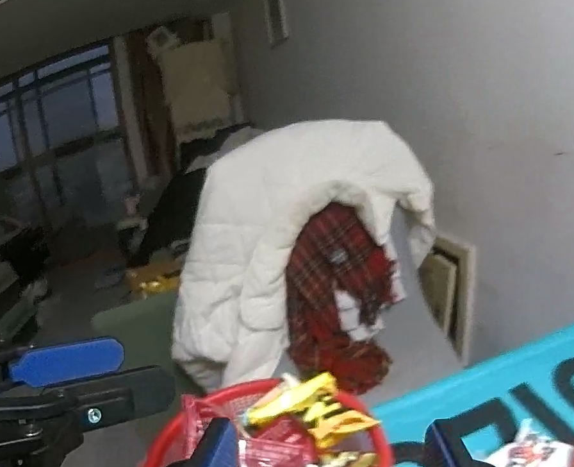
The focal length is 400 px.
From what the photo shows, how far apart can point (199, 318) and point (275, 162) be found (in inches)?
13.84

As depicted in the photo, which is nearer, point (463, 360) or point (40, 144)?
point (463, 360)

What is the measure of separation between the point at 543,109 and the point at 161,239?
6.211 feet

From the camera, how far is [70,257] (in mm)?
3735

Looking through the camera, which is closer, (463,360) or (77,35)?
(463,360)

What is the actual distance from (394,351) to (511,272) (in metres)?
0.320

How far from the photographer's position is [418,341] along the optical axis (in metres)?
0.824

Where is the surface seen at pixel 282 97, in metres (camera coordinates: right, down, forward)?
(-0.040, -0.750, 2.081)

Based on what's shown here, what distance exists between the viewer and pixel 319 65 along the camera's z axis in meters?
1.546

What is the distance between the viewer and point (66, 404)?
0.101 metres

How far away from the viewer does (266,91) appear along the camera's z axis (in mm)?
2381

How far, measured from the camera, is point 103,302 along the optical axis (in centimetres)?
262.8

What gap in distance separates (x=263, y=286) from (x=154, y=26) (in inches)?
121.35

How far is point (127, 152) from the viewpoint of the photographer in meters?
3.251

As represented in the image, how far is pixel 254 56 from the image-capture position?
246.9 centimetres

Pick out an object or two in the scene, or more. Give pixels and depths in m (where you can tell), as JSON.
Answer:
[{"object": "white packet", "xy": [532, 458], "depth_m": 0.213}, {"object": "yellow packet", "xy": [321, 404], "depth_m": 0.247}, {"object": "red mesh basket", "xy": [161, 461]}]

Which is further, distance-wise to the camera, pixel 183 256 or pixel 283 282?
pixel 183 256

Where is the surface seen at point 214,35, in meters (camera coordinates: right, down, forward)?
(-0.631, -1.680, 2.991)
